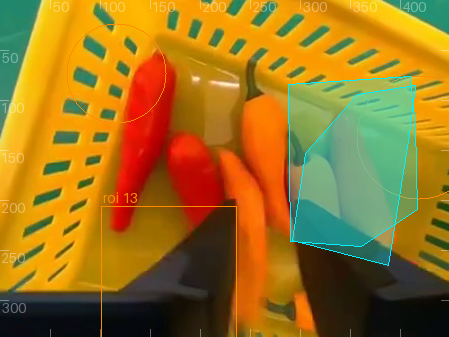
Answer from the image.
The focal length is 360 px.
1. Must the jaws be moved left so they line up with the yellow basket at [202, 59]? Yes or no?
yes
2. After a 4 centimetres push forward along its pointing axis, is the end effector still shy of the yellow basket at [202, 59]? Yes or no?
no
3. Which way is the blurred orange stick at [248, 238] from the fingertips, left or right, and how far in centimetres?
Just about 0.8 centimetres to the left.
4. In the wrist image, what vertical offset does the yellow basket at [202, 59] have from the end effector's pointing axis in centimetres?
Approximately 4.5 centimetres up.
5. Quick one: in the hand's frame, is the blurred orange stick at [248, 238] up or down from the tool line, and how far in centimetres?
A correction of 0.6 centimetres down.
